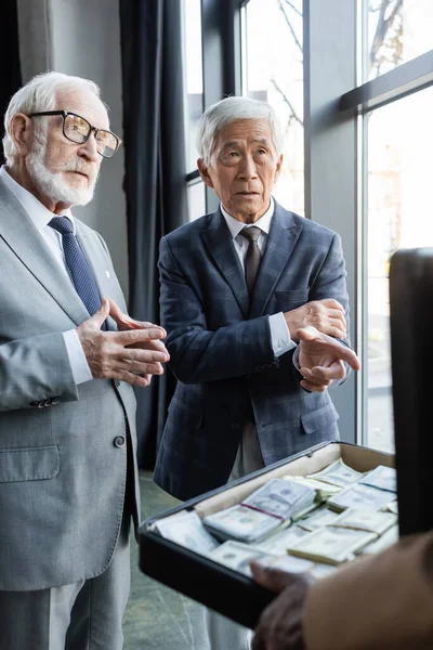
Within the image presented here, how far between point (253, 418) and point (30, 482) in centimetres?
56

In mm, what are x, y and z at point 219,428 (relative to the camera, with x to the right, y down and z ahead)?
(7, 266, 1502)

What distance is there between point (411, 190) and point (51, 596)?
164cm

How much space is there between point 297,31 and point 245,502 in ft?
7.42

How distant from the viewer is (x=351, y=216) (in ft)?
7.25

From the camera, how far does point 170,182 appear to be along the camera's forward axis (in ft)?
12.4

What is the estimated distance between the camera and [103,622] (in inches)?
61.0

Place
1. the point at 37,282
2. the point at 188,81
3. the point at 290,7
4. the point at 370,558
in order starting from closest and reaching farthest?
the point at 370,558, the point at 37,282, the point at 290,7, the point at 188,81

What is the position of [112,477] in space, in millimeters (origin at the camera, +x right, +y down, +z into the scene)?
(-255, 372, 1424)

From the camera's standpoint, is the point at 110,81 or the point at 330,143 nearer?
the point at 330,143

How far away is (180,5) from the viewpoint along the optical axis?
11.7 feet

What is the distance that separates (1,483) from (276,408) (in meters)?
0.67

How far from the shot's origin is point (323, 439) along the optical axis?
1526 millimetres

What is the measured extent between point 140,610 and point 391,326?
218cm

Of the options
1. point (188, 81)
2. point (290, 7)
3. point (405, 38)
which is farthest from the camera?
point (188, 81)

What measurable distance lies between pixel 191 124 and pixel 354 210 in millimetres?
1949

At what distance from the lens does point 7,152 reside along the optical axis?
1.57m

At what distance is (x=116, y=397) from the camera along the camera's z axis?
146 cm

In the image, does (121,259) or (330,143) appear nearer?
(330,143)

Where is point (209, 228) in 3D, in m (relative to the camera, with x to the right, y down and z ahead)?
(-0.02, -0.27, 1.61)

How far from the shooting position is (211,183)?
5.35ft

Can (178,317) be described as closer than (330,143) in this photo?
Yes

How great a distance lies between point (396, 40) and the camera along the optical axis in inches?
78.2
